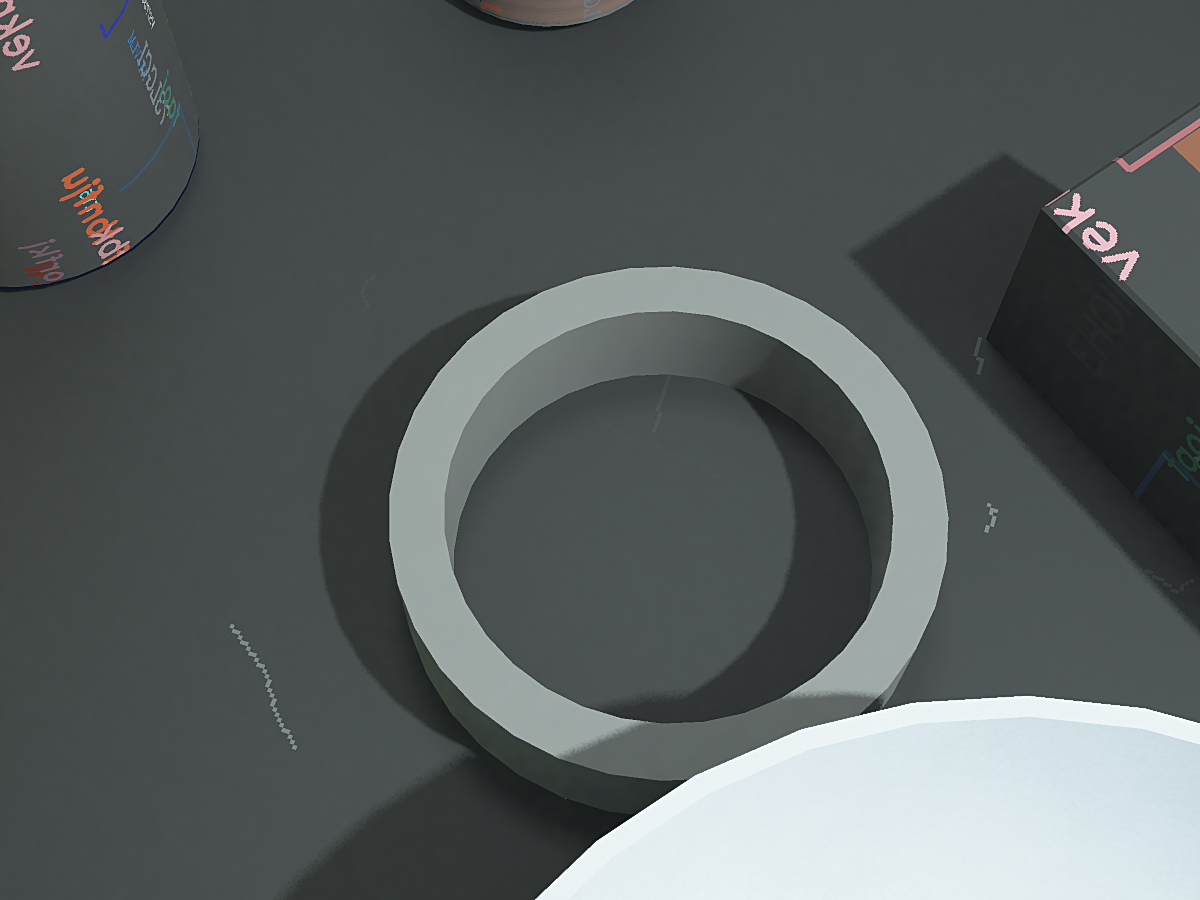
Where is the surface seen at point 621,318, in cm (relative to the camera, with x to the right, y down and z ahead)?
(0.4, -2.4, 31.3)

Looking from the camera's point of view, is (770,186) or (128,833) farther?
(770,186)

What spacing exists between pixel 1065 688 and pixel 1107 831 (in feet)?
0.17

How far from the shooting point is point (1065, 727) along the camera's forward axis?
245 mm

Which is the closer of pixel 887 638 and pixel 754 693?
pixel 887 638

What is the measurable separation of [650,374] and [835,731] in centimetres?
10.8

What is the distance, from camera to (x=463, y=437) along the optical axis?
0.30 metres

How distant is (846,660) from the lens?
0.932ft

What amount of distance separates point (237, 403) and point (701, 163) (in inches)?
4.12

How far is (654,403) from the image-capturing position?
33.1cm

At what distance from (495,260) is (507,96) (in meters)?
0.04

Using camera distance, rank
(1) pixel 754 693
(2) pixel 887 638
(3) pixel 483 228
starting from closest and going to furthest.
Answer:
(2) pixel 887 638, (1) pixel 754 693, (3) pixel 483 228

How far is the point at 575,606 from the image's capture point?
1.028ft

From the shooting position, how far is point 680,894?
0.820ft

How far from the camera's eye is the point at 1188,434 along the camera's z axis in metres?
0.30

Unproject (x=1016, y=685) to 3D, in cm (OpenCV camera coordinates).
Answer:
(7.3, 4.1, 30.7)

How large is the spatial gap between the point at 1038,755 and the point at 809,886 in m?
0.04

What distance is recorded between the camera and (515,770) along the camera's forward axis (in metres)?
0.30

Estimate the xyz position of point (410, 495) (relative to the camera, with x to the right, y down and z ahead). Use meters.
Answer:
(-0.032, 0.008, 0.296)

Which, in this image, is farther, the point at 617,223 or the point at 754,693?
the point at 617,223

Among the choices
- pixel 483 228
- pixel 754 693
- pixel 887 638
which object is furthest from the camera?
pixel 483 228

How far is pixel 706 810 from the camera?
0.792 feet

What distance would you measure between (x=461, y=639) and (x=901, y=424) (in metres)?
0.09
